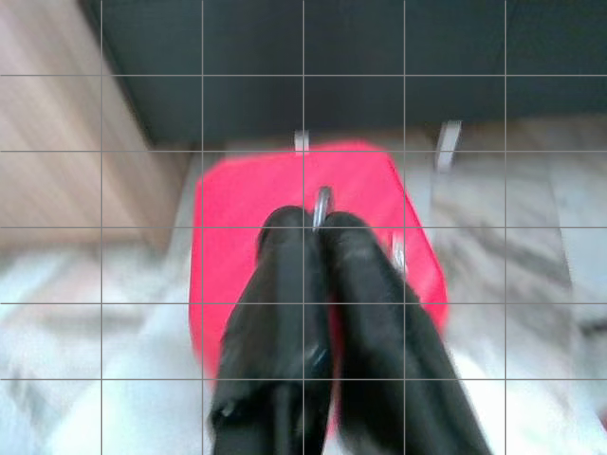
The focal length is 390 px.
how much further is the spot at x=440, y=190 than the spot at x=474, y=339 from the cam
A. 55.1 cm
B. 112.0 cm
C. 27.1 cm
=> C.
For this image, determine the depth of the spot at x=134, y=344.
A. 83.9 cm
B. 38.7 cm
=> A.
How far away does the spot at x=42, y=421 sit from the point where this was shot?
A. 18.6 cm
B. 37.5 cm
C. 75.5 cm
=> C.
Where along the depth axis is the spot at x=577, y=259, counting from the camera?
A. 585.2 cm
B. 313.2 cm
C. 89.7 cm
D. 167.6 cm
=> C.
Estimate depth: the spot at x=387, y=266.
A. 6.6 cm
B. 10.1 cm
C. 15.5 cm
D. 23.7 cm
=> A.
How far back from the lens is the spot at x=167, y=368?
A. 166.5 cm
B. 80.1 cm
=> B.
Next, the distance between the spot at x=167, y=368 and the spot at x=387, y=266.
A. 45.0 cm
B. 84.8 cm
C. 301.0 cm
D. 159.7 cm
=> B.
